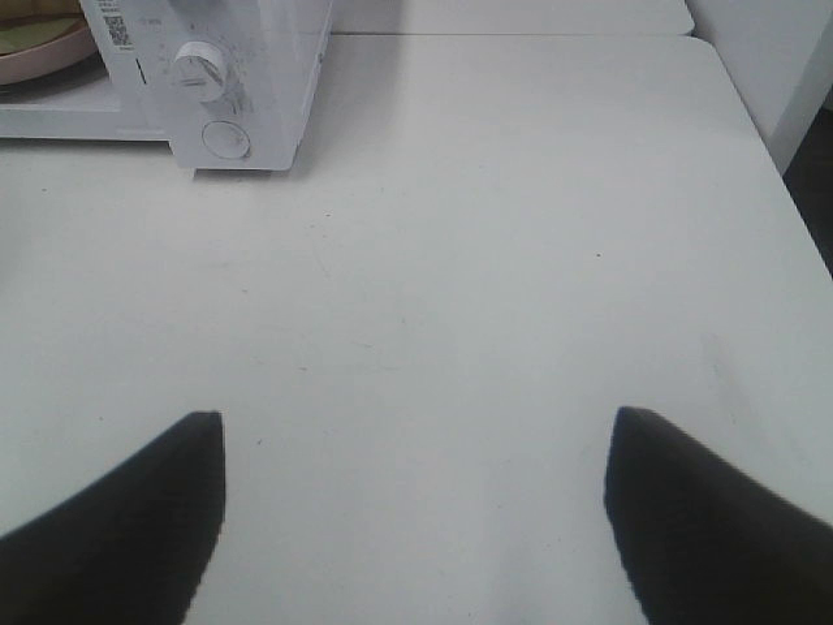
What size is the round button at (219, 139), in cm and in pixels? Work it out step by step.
Physical size ~ 3.5 cm
Endpoints: (203, 139), (249, 139)
Size in pixels = 249 - 203 = 46 px
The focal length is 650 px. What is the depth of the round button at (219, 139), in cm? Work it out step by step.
Depth = focal length * physical size / size in pixels = 650 * 3.5 / 46 = 49.5 cm
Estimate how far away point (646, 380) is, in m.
0.413
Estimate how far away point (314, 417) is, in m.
0.398
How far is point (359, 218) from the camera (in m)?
0.511
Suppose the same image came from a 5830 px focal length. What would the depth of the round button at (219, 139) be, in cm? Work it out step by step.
Depth = focal length * physical size / size in pixels = 5830 * 3.5 / 46 = 443.6 cm
